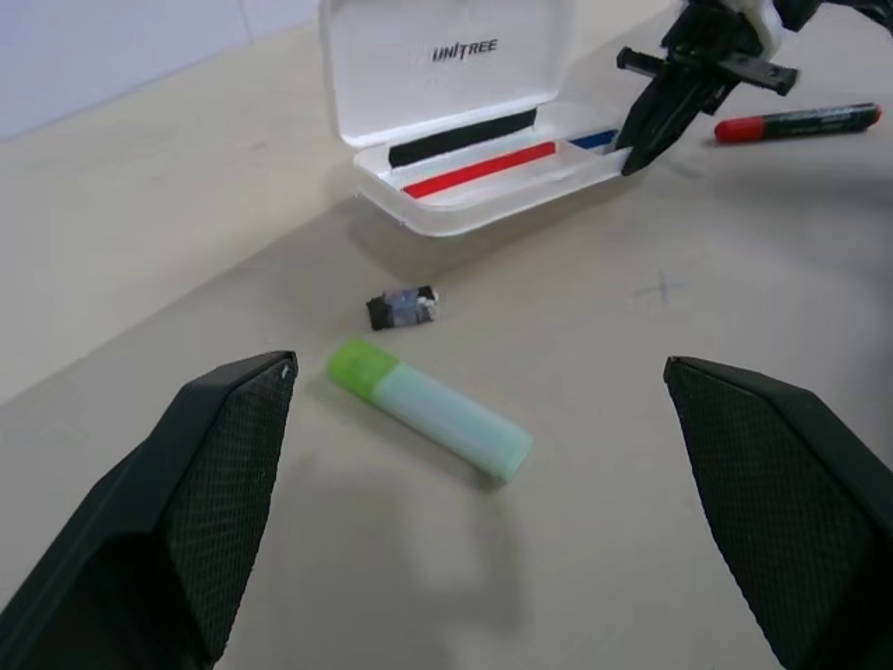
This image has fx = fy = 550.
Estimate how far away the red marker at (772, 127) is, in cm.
40.1
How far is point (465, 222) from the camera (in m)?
0.283
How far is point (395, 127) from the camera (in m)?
0.323
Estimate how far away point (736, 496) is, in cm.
8.0
